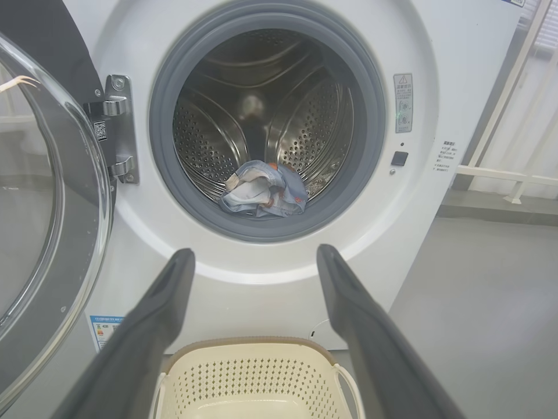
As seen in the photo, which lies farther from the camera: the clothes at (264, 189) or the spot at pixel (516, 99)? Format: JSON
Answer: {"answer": "spot at pixel (516, 99)"}
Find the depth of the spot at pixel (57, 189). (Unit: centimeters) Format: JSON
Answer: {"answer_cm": 22.2}
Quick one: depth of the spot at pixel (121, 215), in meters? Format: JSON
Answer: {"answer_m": 0.369}
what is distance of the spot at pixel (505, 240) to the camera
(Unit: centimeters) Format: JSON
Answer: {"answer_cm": 117.6}
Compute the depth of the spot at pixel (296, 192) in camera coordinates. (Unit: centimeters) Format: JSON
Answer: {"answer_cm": 48.9}
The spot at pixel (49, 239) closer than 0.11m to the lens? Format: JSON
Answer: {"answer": false}
